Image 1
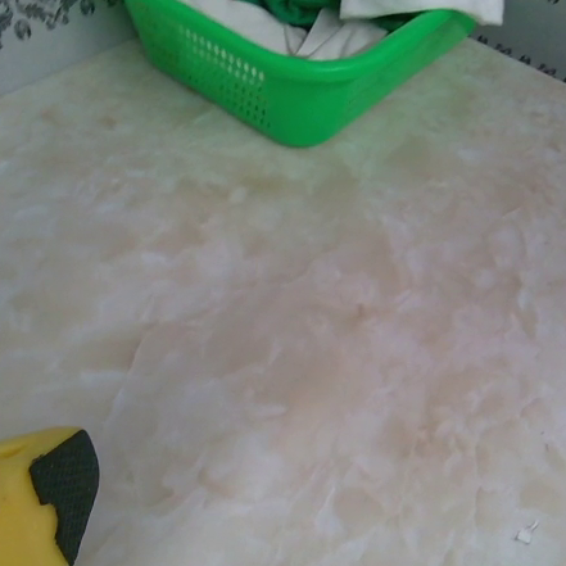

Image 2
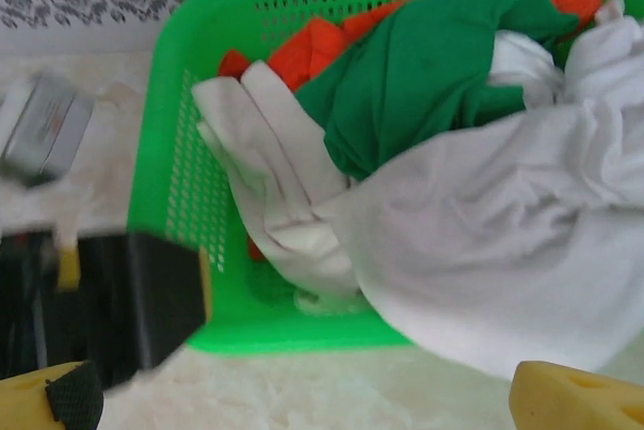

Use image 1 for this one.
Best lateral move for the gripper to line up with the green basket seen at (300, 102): left.
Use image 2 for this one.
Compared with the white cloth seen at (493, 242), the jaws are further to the left in the image.
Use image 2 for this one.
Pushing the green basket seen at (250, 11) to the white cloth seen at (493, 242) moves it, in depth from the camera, closer
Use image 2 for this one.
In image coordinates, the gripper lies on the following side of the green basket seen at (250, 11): right.
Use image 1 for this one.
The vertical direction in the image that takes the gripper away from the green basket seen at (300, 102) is down.
